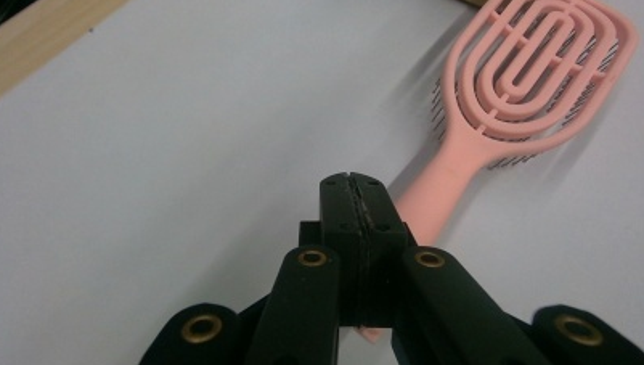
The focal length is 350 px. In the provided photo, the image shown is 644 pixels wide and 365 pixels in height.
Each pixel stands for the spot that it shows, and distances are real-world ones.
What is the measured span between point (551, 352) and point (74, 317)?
0.20 meters

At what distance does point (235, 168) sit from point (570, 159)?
7.16 inches

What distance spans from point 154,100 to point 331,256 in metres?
0.19

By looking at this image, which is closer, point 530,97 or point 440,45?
point 530,97

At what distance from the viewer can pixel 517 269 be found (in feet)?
0.55

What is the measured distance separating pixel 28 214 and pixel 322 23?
0.21 meters

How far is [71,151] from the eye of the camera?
0.21 metres

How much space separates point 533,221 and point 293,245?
0.12 meters

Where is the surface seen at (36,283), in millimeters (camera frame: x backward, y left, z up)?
(-175, 147, -52)

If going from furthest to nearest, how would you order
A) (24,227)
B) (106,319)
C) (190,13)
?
(190,13) → (24,227) → (106,319)

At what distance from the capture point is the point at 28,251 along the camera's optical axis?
18.2cm

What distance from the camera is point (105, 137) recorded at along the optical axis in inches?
8.22

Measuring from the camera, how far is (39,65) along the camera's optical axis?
10.00 inches

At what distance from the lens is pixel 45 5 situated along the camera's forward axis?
0.941 feet

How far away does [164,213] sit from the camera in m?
0.19

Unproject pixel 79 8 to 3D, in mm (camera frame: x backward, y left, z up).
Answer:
(-279, 199, 143)

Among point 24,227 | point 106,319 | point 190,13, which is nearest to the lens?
point 106,319

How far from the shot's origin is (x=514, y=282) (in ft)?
0.54

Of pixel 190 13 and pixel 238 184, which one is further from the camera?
pixel 190 13

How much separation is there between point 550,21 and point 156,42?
23.9 cm

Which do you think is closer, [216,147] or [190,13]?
[216,147]

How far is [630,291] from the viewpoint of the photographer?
0.16m

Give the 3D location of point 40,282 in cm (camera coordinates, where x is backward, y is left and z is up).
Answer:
(-17.6, 14.5, -5.1)
